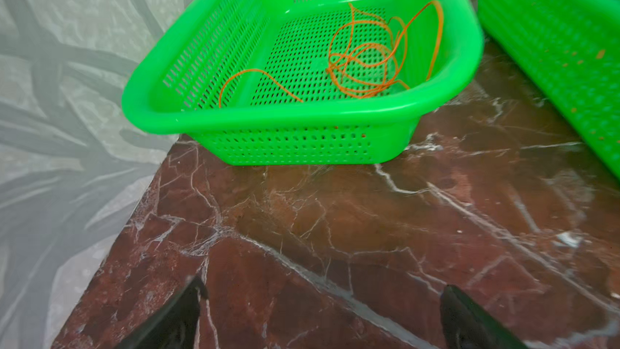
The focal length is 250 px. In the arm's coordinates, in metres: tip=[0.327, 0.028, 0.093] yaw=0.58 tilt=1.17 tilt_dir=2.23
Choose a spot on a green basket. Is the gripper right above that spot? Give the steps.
Green basket: at (268, 13)
Going straight down, the gripper lands at: (342, 334)
Gap right in the image ~ -0.091 m
Gap up in the image ~ 0.416 m
Image right, in the arm's axes = (cos(yaw), sin(yaw)) = (cos(0.58), sin(0.58)) = (0.836, 0.548)
Image up, in the arm's axes = (-sin(yaw), cos(yaw)) = (-0.548, 0.836)
Move = gap right * image right + gap up * image up = -0.091 * (0.836, 0.548) + 0.416 * (-0.548, 0.836) = (-0.304, 0.298) m
Target = tip + move = (0.327, 0.028) + (-0.304, 0.298) = (0.023, 0.326) m
Length of the move = sqrt((-0.304)**2 + 0.298**2) = 0.426 m
Lined up (within 0.02 m)? 0.426 >= 0.02, so no
